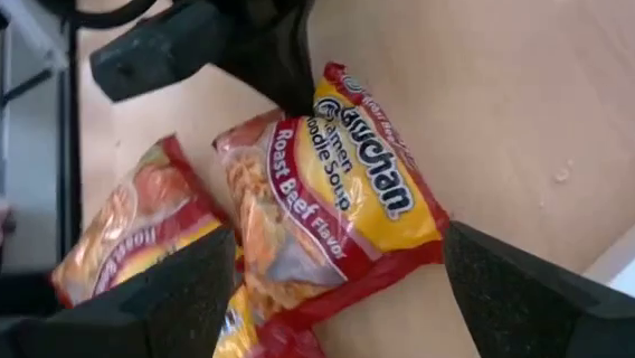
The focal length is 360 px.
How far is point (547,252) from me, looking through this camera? 7.2 in
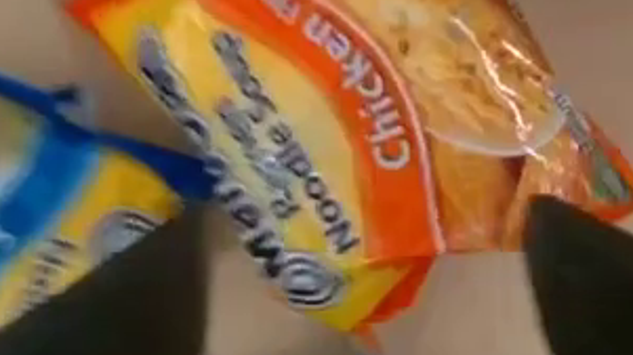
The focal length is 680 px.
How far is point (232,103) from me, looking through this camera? 6.6 in
